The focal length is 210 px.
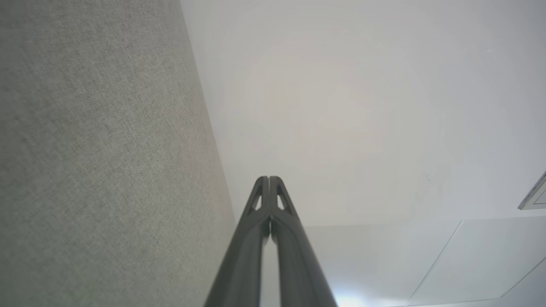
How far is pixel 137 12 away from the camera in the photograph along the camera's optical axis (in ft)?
0.60

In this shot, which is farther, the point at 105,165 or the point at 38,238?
the point at 105,165

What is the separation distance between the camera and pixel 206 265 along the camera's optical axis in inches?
10.43

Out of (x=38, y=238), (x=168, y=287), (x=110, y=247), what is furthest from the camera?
(x=168, y=287)

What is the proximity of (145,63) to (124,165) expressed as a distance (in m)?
0.09

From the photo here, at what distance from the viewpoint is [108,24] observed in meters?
0.15

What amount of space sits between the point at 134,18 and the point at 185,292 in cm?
27.4

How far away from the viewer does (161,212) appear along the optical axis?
0.627ft

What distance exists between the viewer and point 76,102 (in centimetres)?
12.6

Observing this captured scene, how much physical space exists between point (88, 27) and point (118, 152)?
0.09 m

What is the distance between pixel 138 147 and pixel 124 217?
0.06 meters

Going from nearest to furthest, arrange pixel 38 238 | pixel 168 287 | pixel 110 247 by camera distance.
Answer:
pixel 38 238, pixel 110 247, pixel 168 287

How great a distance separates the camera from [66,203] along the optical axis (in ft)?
0.38

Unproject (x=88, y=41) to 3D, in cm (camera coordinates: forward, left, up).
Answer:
(13.4, 12.1, 6.8)

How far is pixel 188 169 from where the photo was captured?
0.795ft

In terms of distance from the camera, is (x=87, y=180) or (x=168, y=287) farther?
(x=168, y=287)

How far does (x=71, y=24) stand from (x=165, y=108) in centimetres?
9.7

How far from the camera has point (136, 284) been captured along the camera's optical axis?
0.16m

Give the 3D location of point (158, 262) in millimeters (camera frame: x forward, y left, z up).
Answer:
(182, 100, -105)

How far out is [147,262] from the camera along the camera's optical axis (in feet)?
0.56

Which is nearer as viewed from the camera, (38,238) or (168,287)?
(38,238)

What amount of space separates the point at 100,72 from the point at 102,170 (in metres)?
0.07

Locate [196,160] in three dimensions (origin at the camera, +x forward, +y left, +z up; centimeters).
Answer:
(26.1, 9.3, -1.9)
